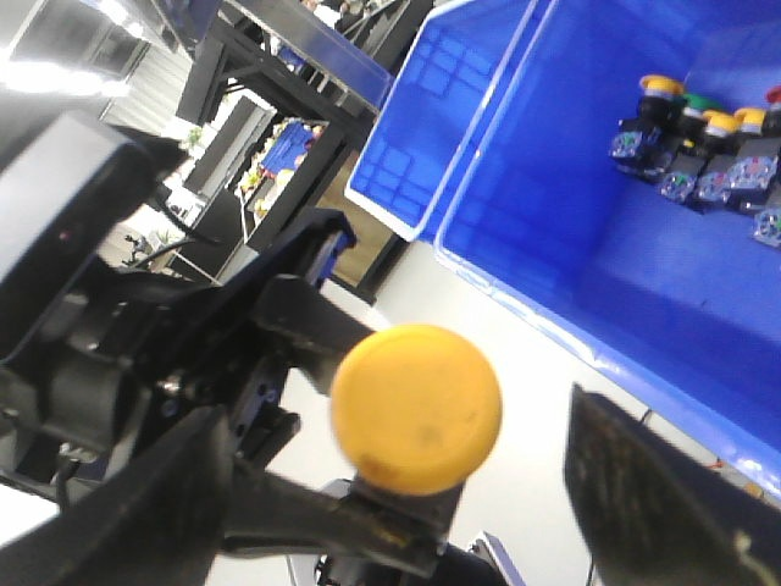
Along where the gripper points, the separation between its tips and the yellow-capped button at pixel x=416, y=397 is 0.7 inches.
